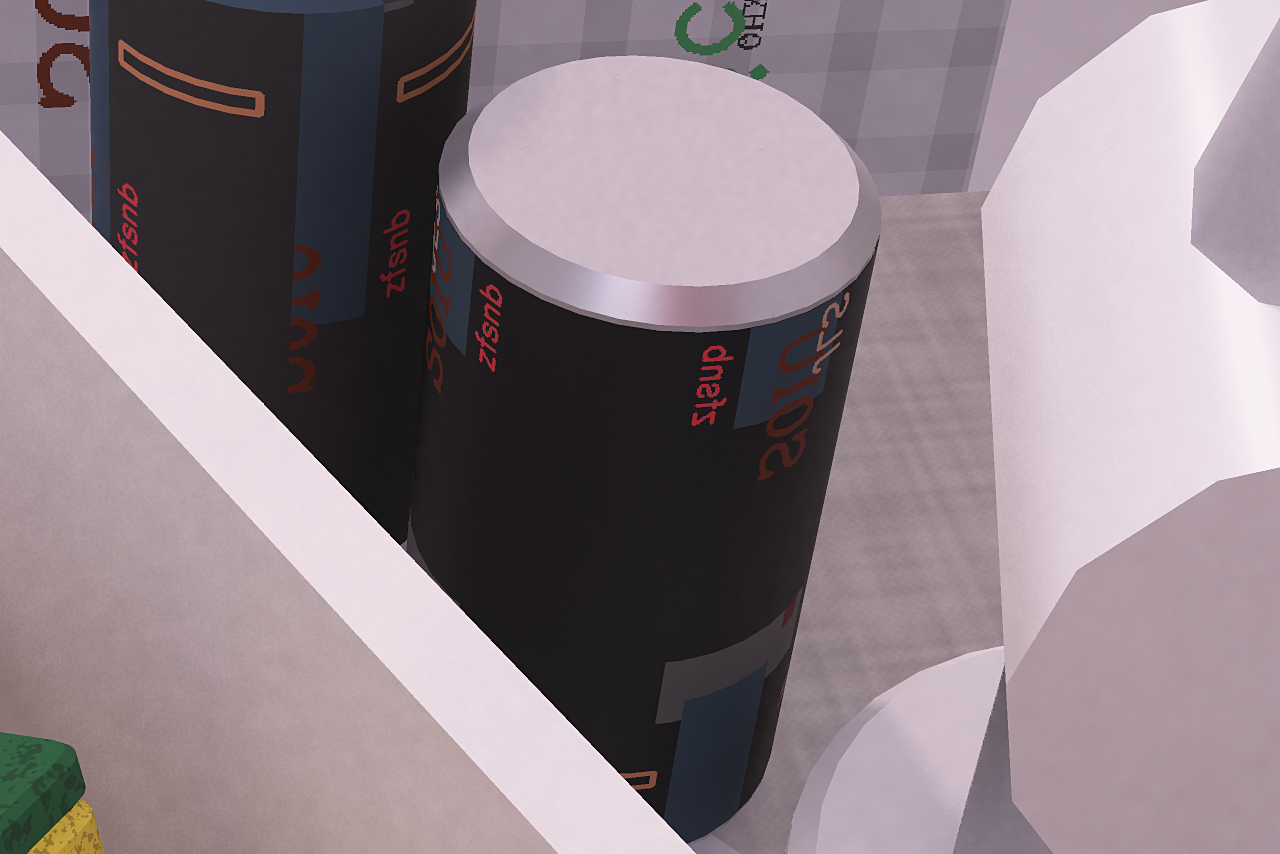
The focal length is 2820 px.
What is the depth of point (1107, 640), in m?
0.333
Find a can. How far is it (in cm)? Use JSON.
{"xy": [641, 402], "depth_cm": 40.1}
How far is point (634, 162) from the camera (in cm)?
41.5
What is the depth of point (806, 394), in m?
0.413
